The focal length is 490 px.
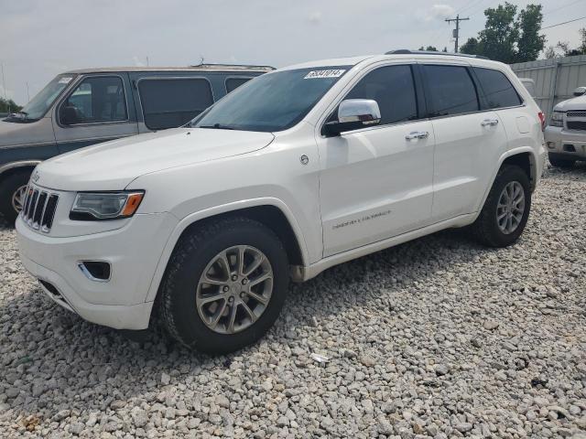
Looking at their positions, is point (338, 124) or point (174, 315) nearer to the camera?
point (174, 315)

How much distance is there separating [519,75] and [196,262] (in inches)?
682

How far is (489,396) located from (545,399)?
29 centimetres

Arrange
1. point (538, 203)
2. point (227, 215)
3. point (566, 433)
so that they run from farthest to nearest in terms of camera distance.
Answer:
point (538, 203)
point (227, 215)
point (566, 433)

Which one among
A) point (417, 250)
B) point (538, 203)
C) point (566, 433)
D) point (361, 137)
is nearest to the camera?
point (566, 433)

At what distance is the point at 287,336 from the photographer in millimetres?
3307

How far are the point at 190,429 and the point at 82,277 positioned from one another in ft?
3.19

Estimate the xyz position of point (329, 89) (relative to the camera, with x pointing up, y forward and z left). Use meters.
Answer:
(0.91, 3.46, -0.25)

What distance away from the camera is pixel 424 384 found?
110 inches

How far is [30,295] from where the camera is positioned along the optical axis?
157 inches

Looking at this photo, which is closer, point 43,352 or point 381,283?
point 43,352

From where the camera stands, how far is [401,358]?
119 inches

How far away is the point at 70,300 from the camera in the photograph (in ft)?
8.84

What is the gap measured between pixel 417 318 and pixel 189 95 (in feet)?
16.5

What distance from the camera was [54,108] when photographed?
624 cm

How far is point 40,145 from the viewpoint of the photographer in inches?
243

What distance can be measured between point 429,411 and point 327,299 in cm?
136

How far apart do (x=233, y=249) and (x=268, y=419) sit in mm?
953

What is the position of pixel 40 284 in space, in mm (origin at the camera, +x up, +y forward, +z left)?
(-408, 3082, 1572)

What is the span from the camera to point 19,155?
19.9 feet

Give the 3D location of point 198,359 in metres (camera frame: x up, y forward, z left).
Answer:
(-0.87, 3.05, 0.58)

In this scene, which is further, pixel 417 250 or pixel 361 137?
pixel 417 250

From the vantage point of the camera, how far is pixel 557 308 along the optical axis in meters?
3.63
